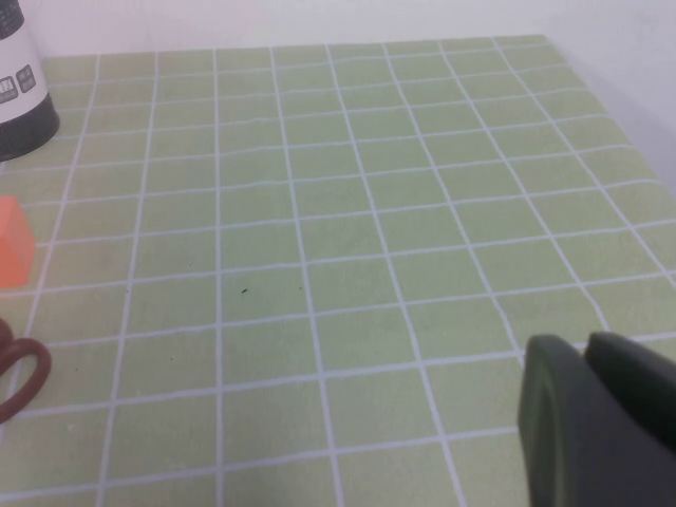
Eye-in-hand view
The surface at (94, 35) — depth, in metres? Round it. 0.56 m
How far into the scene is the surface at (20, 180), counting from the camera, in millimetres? 445 mm
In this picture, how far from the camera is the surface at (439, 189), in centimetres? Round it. 46 cm
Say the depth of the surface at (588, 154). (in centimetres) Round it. 50 cm
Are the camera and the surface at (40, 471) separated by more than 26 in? no
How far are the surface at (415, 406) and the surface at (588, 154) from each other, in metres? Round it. 0.29 m
